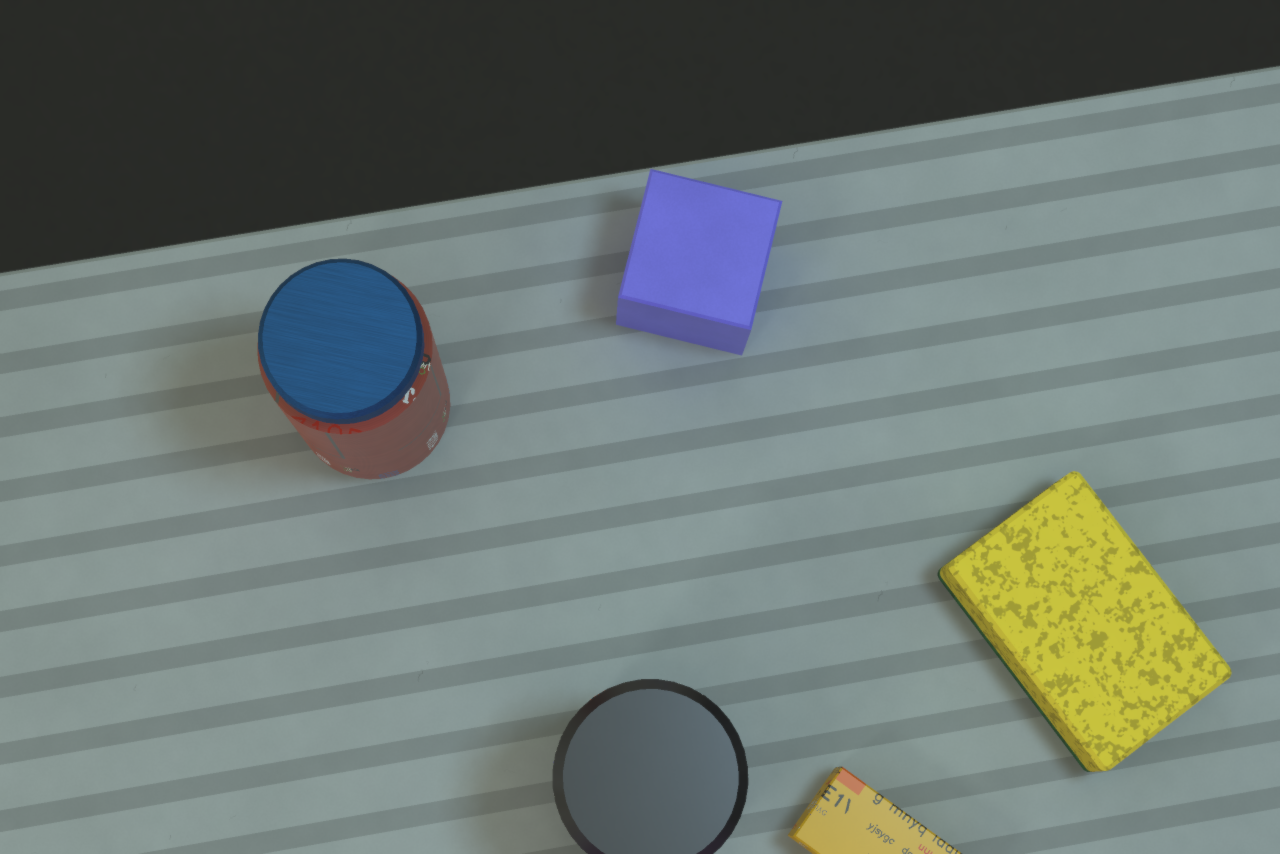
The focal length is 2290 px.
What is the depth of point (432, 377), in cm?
88.2
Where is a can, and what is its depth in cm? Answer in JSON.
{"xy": [650, 772], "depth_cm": 85.9}
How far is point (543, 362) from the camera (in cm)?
99.5
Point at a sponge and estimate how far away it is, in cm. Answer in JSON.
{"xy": [1084, 624], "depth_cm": 94.9}
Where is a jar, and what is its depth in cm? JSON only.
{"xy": [354, 367], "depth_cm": 84.4}
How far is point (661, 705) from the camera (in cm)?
86.3
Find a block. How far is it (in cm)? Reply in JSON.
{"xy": [697, 262], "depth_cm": 94.6}
